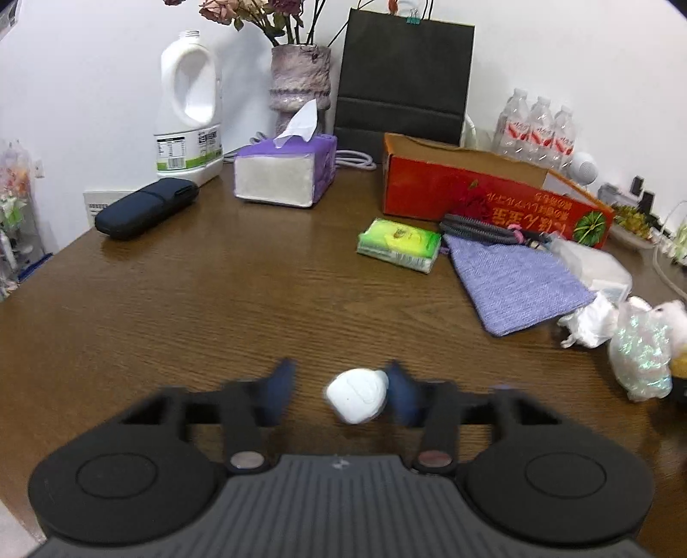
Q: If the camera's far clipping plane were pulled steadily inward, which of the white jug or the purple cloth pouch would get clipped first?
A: the white jug
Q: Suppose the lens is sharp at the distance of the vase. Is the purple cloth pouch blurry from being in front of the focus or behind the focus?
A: in front of the focus
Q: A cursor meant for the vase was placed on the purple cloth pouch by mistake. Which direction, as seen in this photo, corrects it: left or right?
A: left
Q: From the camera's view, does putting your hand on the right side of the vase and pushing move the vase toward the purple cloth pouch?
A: no
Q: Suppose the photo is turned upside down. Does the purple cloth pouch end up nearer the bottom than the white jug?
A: no
